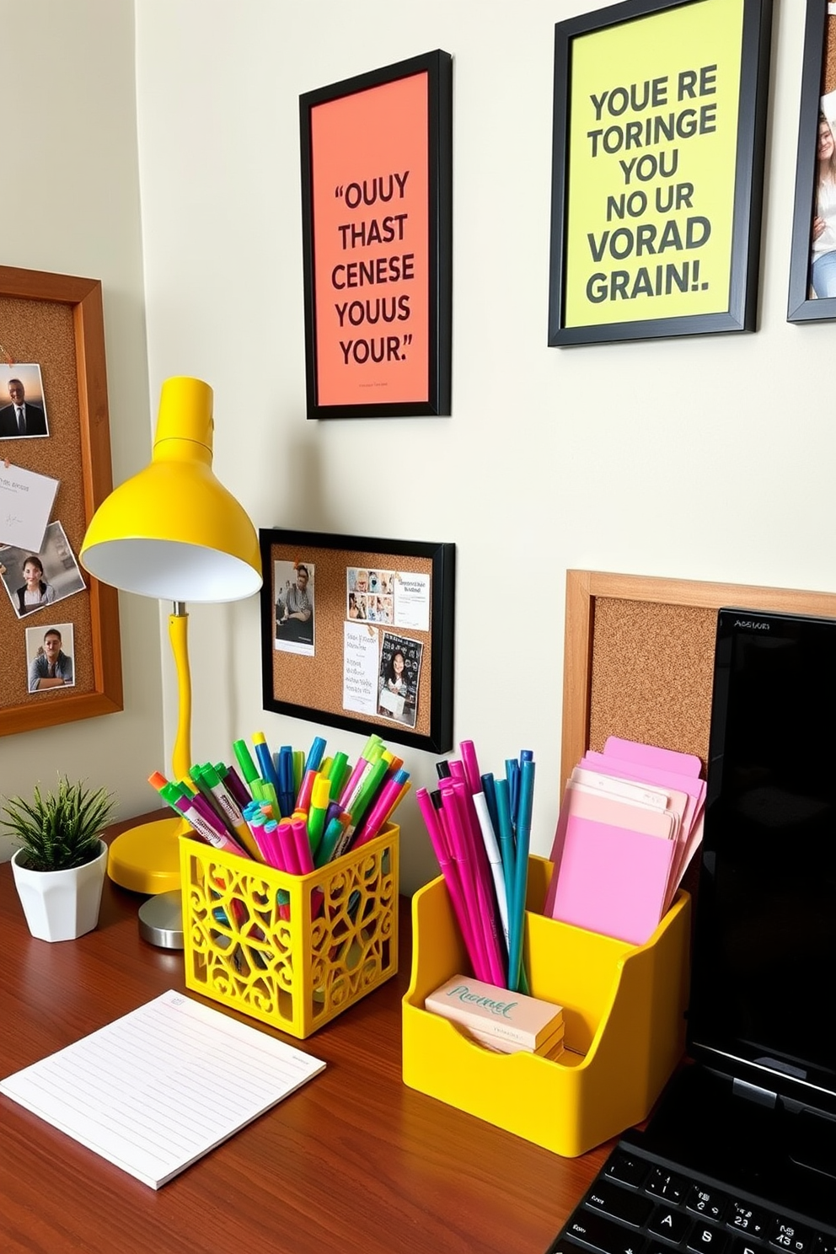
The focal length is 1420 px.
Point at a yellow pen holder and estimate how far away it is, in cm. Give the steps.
Position in the image: (593, 1012)
Edges: (403, 1017), (683, 1027)
Span in the image = √((683 − 403)² + (1027 − 1017)²) = 280 px
Physical span ≈ 15.5 cm
Distance = focal length × physical span ÷ span in the image = 1420 × 15.5 ÷ 280 = 78.6 cm
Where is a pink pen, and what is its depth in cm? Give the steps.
Position in the image: (479, 884)
Edges: (454, 781), (501, 987)
Span in the image = √((501 − 454)² + (987 − 781)²) = 211 px
Physical span ≈ 12.3 cm
Distance = focal length × physical span ÷ span in the image = 1420 × 12.3 ÷ 211 = 82.8 cm
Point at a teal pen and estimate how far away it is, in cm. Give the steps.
Position in the image: (520, 873)
Edges: (513, 991), (530, 760)
Span in the image = √((530 − 513)² + (991 − 760)²) = 232 px
Physical span ≈ 13.4 cm
Distance = focal length × physical span ÷ span in the image = 1420 × 13.4 ÷ 232 = 82.0 cm
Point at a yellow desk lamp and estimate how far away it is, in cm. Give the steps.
Position in the image: (178, 570)
Edges: (152, 889), (182, 377)
Span in the image = √((182 − 152)² + (889 − 377)²) = 513 px
Physical span ≈ 34.6 cm
Distance = focal length × physical span ÷ span in the image = 1420 × 34.6 ÷ 513 = 95.8 cm
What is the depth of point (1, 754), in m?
1.11
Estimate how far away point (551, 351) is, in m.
0.90
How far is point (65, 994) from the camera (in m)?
0.89
